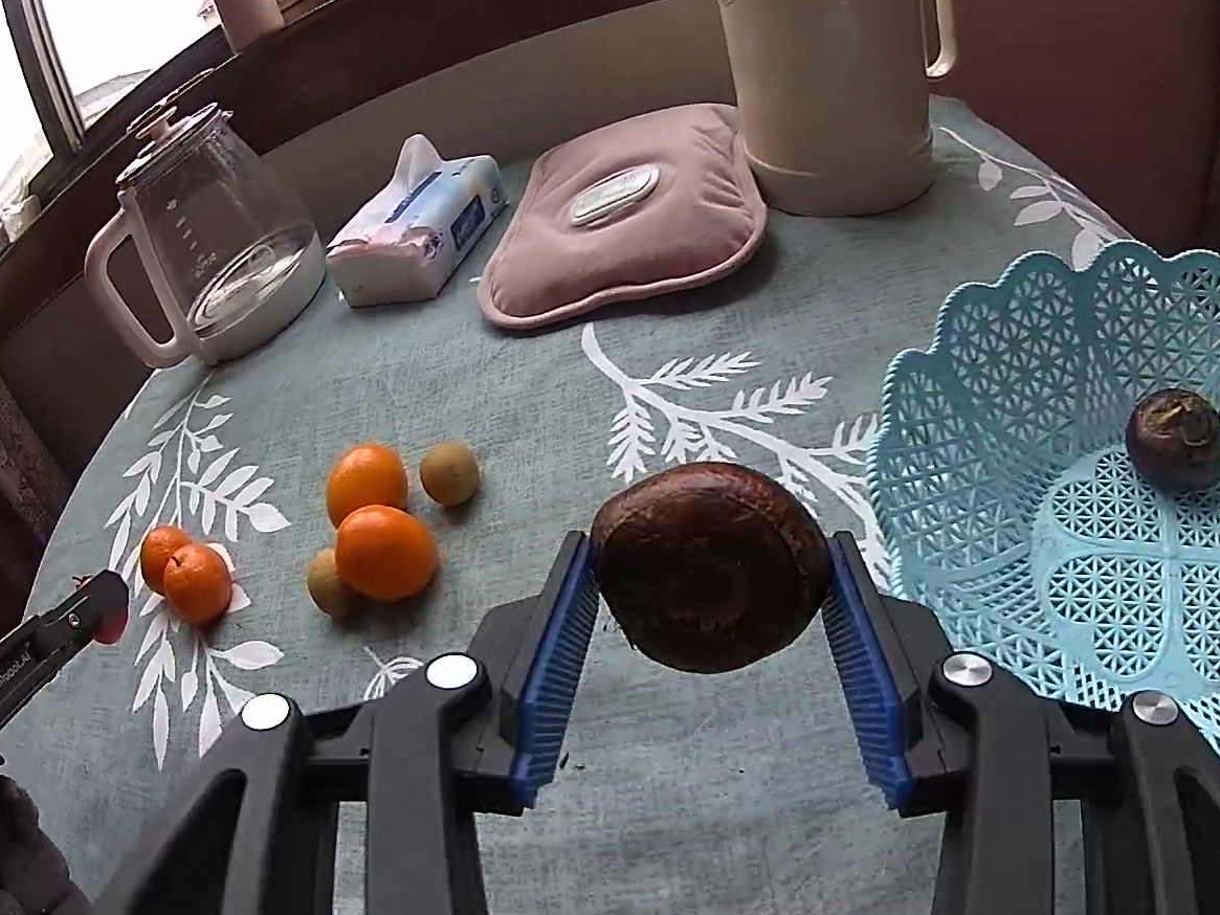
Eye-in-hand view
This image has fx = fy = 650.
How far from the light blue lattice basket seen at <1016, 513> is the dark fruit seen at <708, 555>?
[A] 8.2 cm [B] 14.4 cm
[B] 14.4 cm
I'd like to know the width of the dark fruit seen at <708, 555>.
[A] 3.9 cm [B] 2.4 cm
[A] 3.9 cm
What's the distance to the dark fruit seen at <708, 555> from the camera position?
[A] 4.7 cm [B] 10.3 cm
[B] 10.3 cm
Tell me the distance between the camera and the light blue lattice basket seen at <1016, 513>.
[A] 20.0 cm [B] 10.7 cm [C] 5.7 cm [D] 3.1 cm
[A] 20.0 cm
